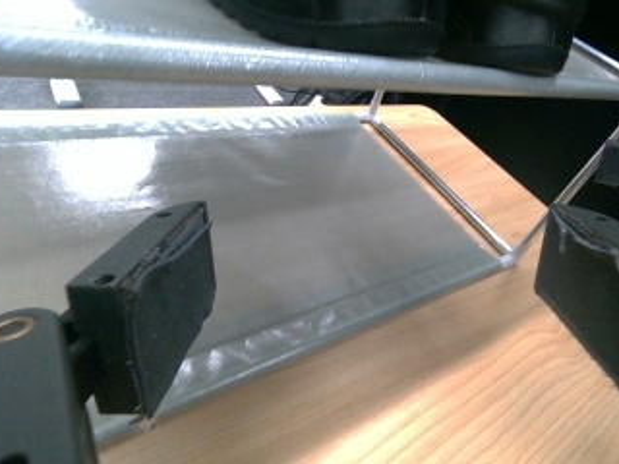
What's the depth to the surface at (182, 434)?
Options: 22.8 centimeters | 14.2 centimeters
22.8 centimeters
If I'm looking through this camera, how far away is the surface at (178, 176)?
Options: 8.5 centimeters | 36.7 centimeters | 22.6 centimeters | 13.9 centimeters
36.7 centimeters
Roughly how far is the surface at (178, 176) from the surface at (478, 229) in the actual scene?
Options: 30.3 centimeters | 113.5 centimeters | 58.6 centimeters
30.3 centimeters
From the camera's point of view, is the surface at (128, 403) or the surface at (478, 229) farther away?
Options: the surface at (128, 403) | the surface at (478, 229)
the surface at (478, 229)
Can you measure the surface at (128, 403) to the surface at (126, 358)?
0.9 centimeters
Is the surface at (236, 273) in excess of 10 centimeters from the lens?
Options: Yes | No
Yes
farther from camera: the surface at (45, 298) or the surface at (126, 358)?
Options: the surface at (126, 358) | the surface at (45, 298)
the surface at (45, 298)
